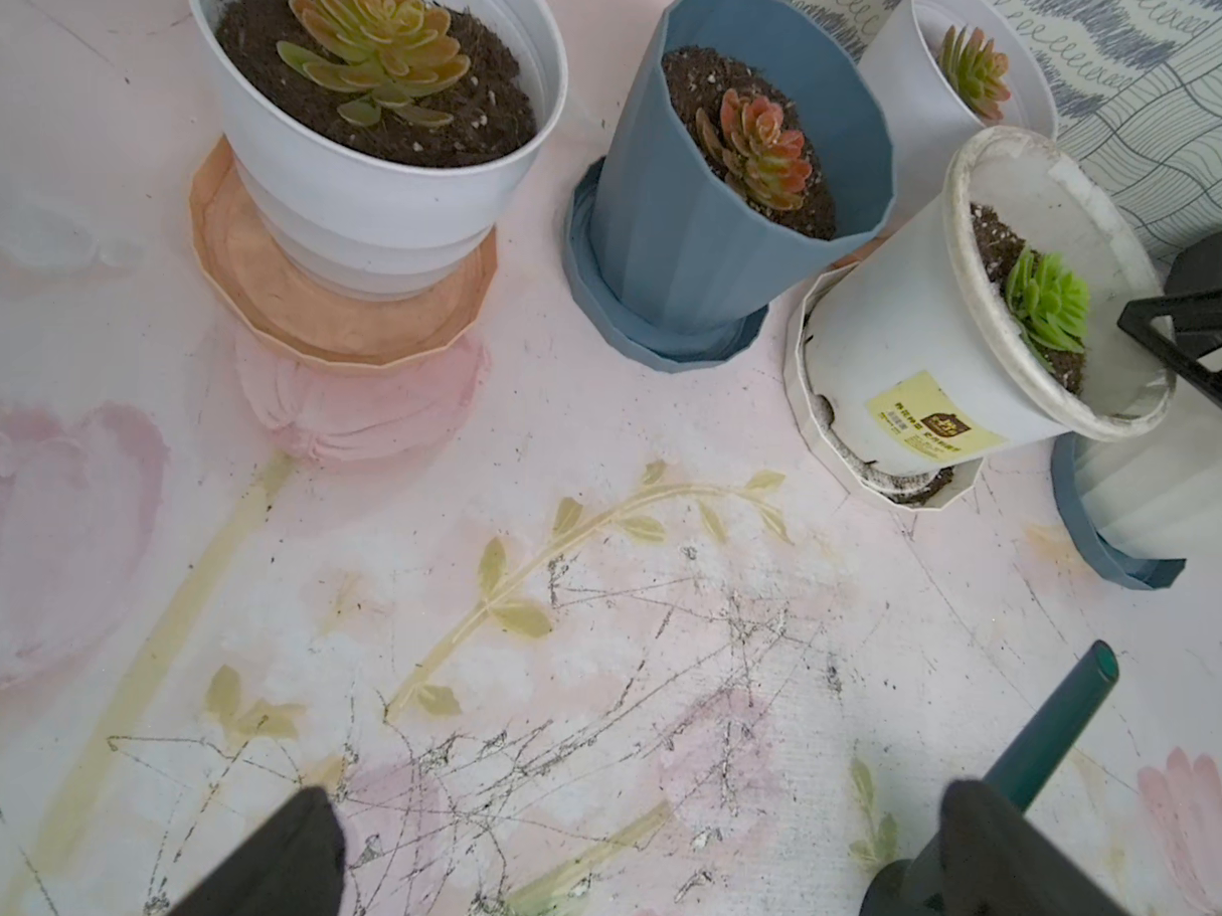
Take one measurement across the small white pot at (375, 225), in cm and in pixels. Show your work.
Real size ≈ 13.3 cm
Opposite edges: (222, 114), (554, 20)
Size in pixels = √((554 − 222)² + (114 − 20)²) = 345 px
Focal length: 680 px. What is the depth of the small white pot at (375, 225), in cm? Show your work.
Depth = focal length × real size ÷ size in pixels = 680 × 13.3 ÷ 345 = 26.2 cm
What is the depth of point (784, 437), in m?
0.420
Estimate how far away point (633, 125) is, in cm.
31.0
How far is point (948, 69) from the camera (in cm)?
42.4
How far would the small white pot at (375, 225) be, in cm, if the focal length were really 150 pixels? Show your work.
Depth = focal length × real size ÷ size in pixels = 150 × 13.3 ÷ 345 = 5.8 cm
